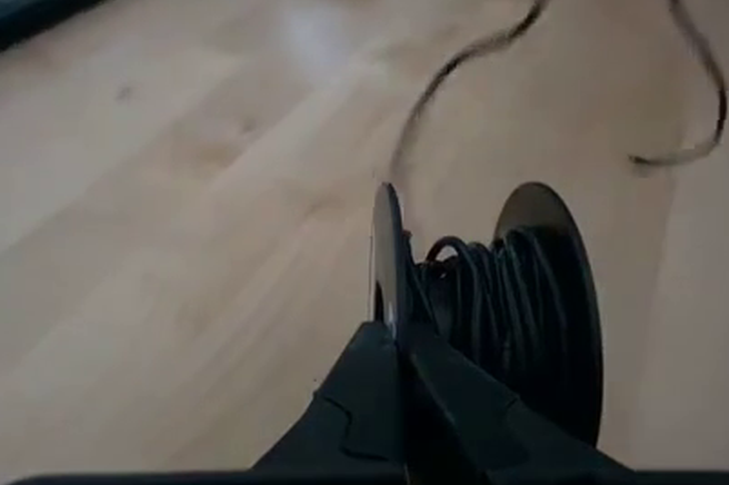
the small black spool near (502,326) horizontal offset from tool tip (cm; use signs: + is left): -2.3
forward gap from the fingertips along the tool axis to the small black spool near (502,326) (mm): 18
